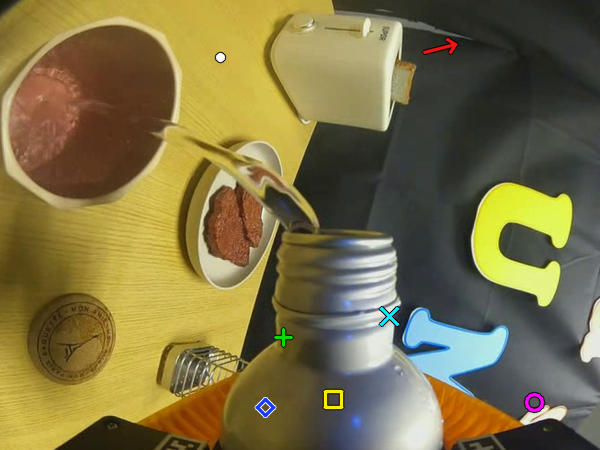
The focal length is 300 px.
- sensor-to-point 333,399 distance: 63 mm.
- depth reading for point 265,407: 66 mm.
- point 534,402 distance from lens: 512 mm.
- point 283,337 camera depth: 76 mm.
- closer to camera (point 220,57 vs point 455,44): Point 220,57.
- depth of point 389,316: 75 mm.
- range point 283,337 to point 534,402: 959 mm.
